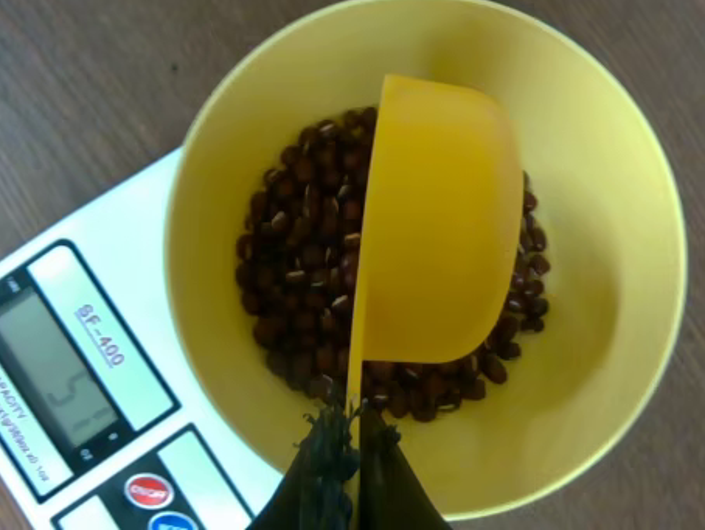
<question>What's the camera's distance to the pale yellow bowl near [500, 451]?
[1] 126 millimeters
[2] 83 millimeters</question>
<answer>1</answer>
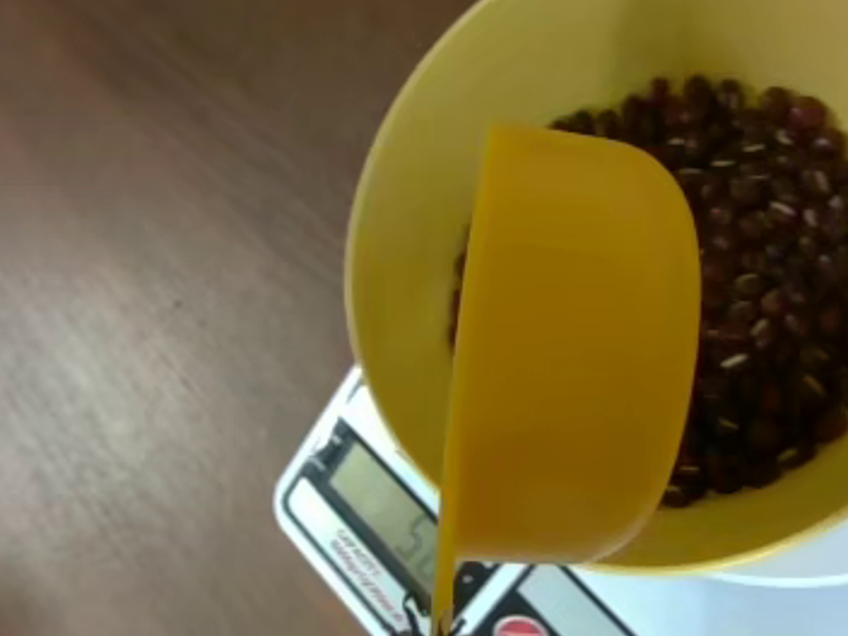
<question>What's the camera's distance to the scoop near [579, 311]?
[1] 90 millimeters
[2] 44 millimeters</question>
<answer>1</answer>
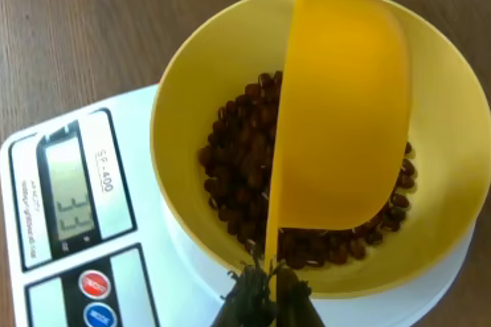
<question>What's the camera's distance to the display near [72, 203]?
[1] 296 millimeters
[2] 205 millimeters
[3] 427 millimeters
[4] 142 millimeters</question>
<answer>2</answer>
